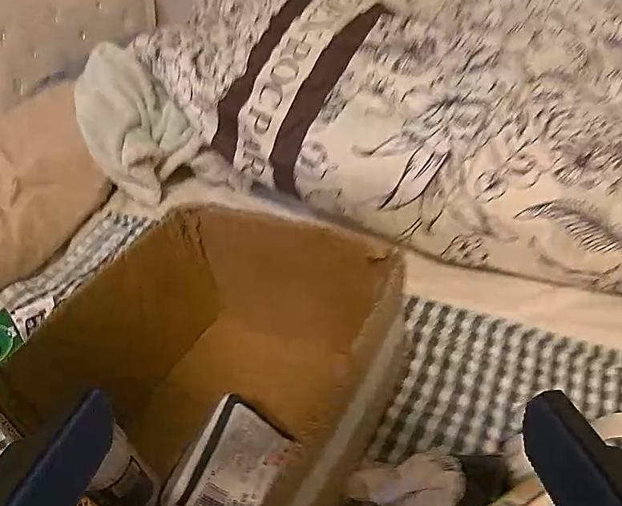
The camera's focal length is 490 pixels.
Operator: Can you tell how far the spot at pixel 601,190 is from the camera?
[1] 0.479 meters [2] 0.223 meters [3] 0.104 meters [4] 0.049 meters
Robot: [1]
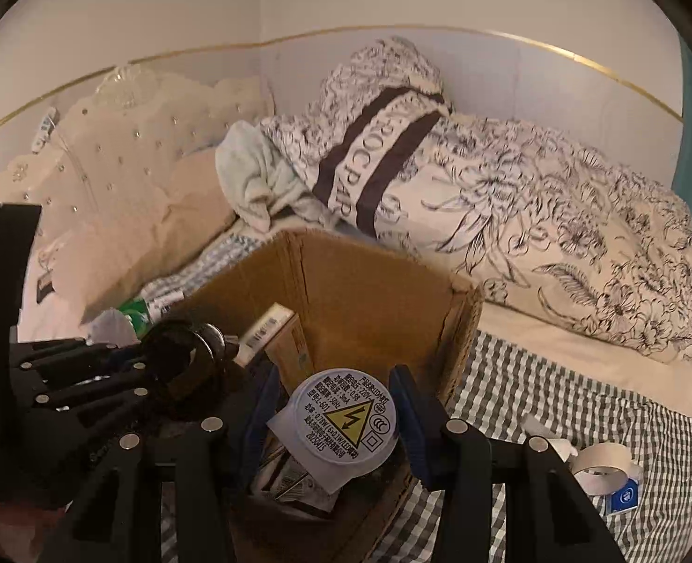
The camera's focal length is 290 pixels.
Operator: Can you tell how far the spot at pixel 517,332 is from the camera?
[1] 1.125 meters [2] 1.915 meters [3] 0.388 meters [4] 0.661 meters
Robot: [3]
